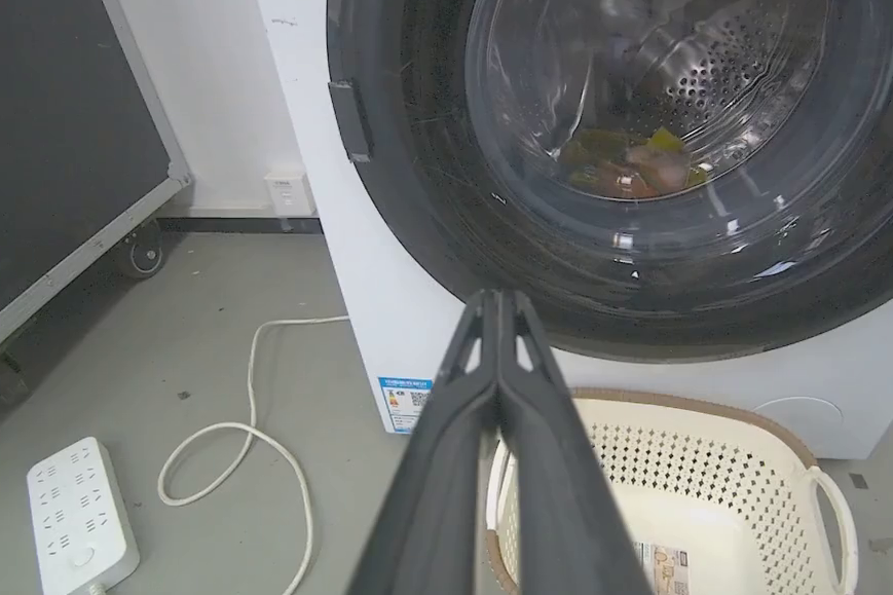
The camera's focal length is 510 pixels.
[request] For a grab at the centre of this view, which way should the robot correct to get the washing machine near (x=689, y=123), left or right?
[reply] right
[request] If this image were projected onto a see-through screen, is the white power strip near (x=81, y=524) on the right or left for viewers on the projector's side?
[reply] left
